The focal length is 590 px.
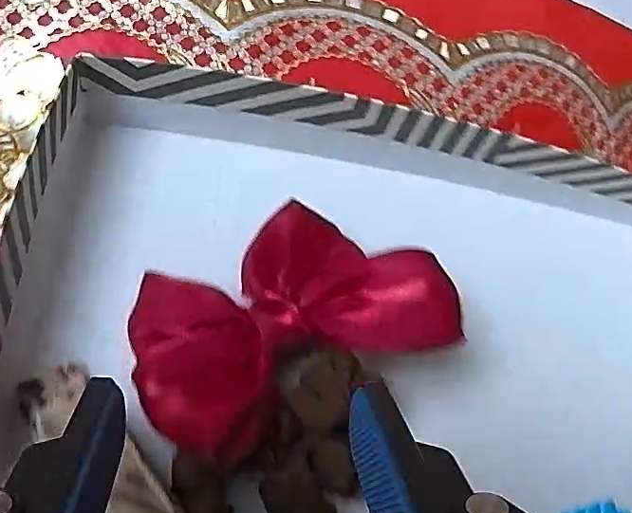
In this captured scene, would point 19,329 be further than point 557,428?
No

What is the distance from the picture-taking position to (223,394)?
15.5 centimetres

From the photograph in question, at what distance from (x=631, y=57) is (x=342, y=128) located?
221 millimetres

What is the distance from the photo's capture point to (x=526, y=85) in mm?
280

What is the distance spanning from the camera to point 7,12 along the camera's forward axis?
217 mm

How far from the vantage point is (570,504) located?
0.202m

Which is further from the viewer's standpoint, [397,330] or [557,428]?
[557,428]

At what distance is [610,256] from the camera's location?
275mm

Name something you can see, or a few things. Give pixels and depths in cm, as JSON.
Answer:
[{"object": "red bow", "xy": [298, 311], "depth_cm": 18.2}]

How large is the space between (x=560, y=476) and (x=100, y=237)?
199mm

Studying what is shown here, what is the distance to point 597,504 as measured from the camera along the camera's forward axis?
19.9 cm

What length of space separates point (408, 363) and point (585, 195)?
5.39 inches

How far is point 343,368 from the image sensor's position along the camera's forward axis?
178 mm

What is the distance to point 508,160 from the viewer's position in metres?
0.252

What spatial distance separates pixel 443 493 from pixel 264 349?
0.093m

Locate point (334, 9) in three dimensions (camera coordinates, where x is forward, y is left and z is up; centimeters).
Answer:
(25.9, -1.1, 11.6)

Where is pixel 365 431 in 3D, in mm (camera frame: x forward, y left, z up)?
(110, -10, -34)

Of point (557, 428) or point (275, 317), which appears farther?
point (557, 428)
